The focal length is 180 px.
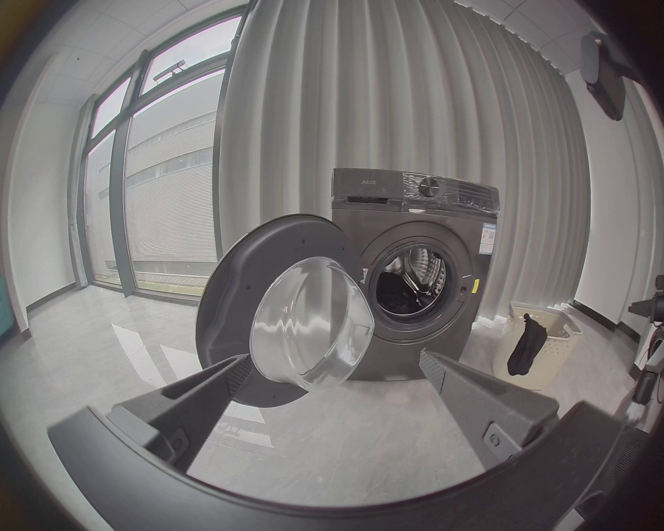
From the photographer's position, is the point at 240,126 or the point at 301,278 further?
the point at 240,126

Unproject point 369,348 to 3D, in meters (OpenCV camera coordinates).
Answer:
(0.148, 0.322, 0.649)

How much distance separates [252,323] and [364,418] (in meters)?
0.600

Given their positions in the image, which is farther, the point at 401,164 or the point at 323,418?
the point at 401,164

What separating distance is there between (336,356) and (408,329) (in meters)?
0.338

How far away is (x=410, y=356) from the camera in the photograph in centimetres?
64.8

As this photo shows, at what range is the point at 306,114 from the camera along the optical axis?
75.2 cm

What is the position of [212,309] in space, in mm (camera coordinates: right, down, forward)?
(-171, 64, 225)

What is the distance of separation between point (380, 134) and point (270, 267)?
95.7 centimetres

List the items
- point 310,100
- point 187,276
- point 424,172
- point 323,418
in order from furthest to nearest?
point 187,276
point 424,172
point 310,100
point 323,418

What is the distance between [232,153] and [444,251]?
1.111 meters

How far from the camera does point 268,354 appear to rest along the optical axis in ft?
0.928

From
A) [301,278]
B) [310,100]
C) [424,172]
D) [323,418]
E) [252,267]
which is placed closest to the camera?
[252,267]

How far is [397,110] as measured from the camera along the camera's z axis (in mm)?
789

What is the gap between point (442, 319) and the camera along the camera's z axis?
0.601 metres

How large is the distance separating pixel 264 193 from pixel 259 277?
2.489 feet

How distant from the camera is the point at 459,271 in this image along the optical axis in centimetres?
54.8

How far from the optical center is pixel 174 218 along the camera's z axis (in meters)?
1.195

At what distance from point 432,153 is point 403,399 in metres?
1.244

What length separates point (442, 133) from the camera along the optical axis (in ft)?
2.464

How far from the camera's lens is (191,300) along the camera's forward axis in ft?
4.303

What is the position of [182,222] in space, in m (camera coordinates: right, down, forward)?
(-1.231, -0.355, 1.196)
